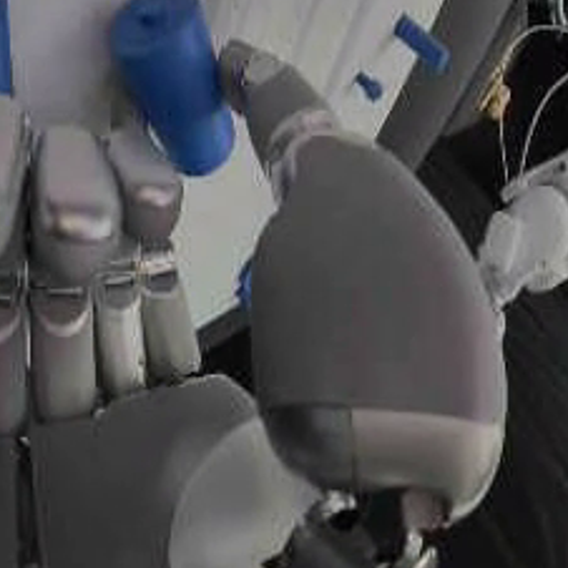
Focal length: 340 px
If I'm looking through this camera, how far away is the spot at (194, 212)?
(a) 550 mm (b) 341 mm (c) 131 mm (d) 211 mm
(d)
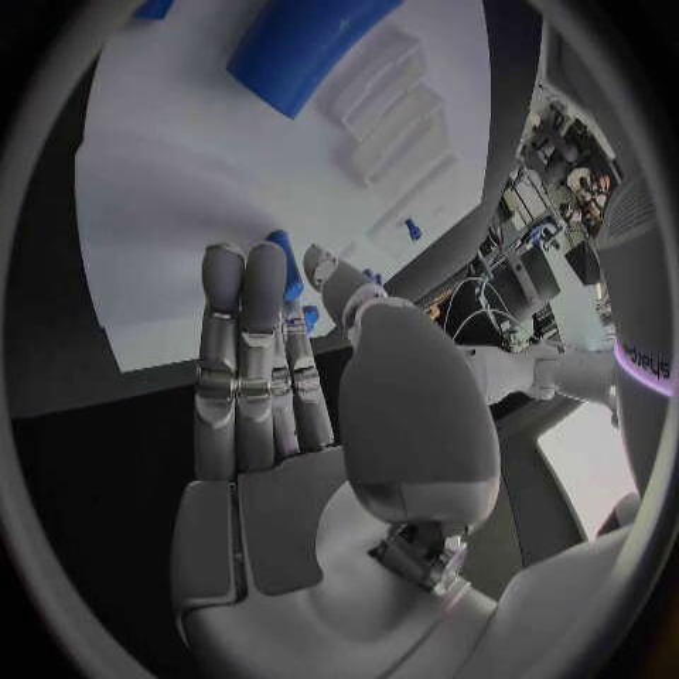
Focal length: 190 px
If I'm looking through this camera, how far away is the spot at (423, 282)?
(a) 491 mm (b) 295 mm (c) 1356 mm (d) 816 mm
(a)
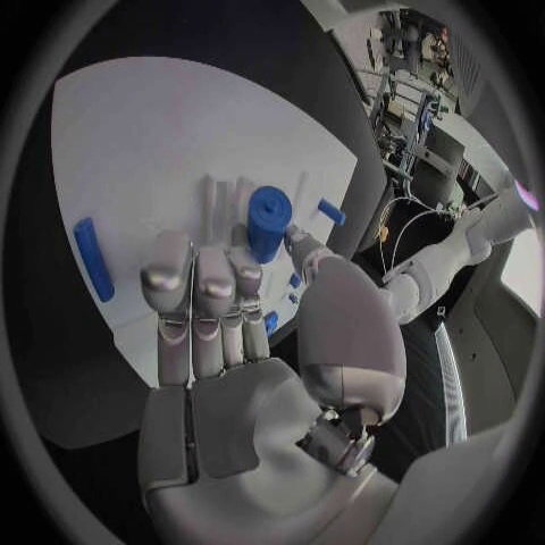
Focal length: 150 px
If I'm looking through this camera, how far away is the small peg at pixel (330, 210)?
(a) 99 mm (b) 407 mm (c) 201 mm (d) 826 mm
(c)
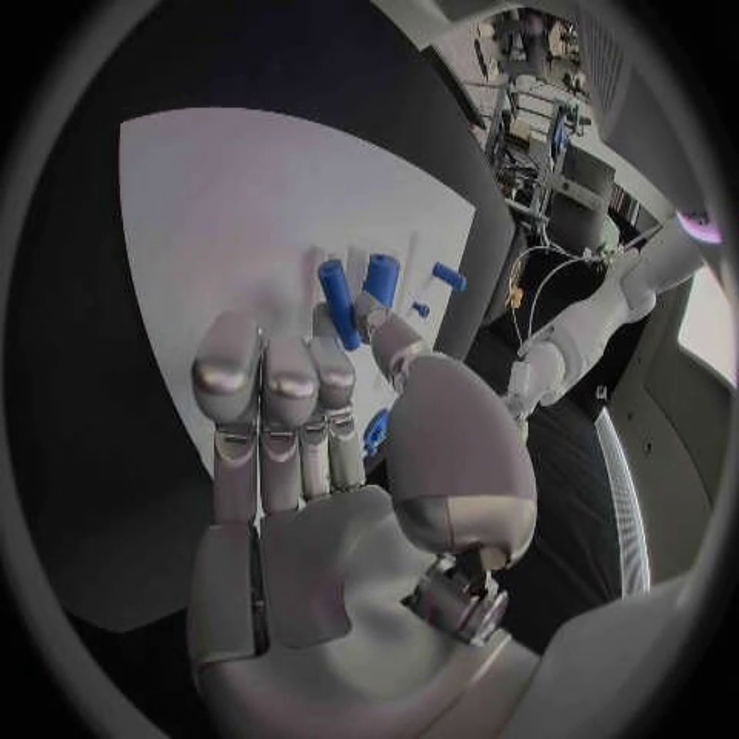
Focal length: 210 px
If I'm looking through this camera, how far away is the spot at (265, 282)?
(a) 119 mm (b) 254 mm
(a)
